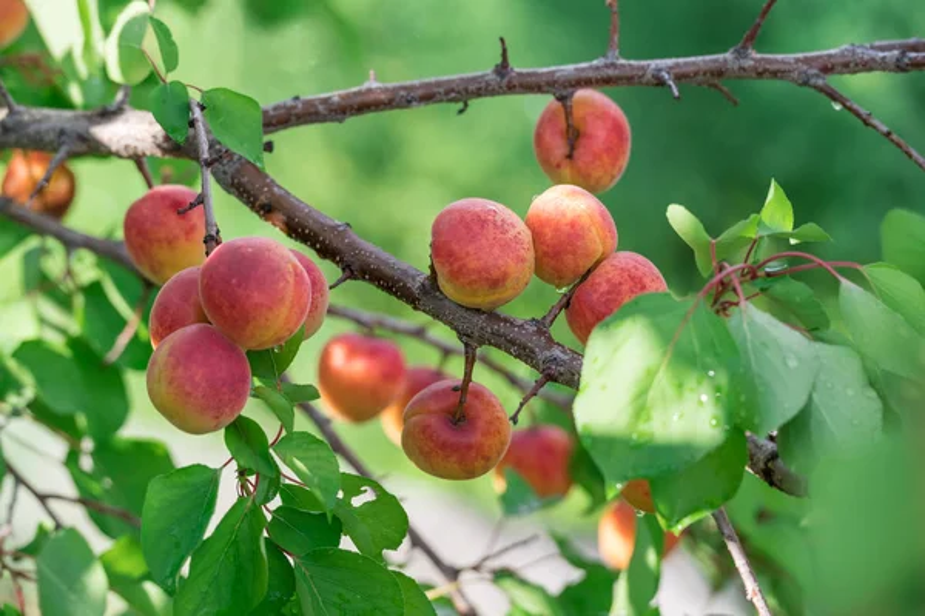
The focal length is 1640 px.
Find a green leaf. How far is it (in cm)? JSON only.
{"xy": [657, 388], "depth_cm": 60.8}
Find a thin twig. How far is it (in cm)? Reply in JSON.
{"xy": [205, 179], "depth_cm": 70.5}
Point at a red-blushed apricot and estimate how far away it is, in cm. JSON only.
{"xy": [255, 291], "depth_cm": 66.9}
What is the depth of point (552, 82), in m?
0.882
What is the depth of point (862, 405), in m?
0.618
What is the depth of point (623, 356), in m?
0.612
